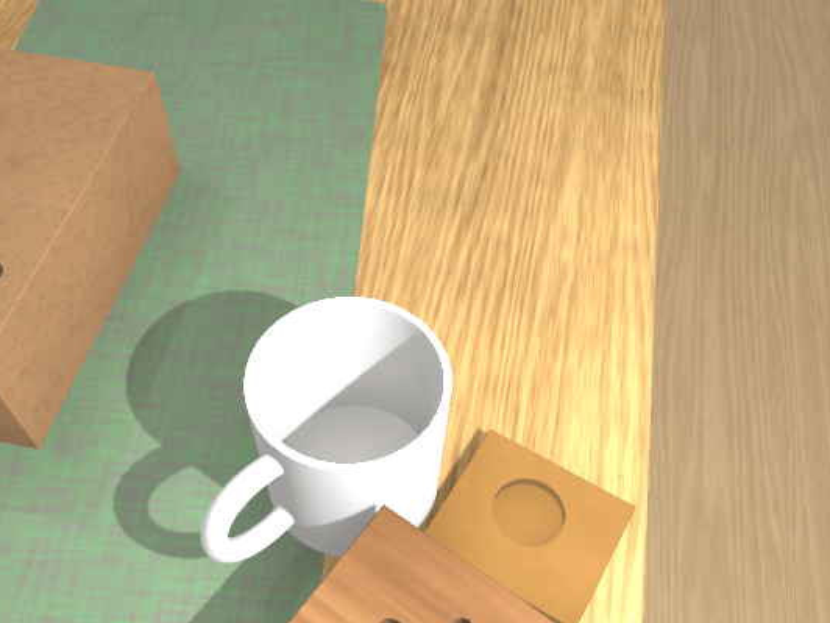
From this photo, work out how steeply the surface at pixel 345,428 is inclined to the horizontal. ~0°
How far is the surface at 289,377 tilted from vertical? ~0°
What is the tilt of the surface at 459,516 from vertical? ~90°
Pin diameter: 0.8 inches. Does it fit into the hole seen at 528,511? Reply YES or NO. YES
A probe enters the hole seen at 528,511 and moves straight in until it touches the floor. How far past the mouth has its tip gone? ~0.2 inches
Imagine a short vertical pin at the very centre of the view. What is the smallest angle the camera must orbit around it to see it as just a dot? ~38°
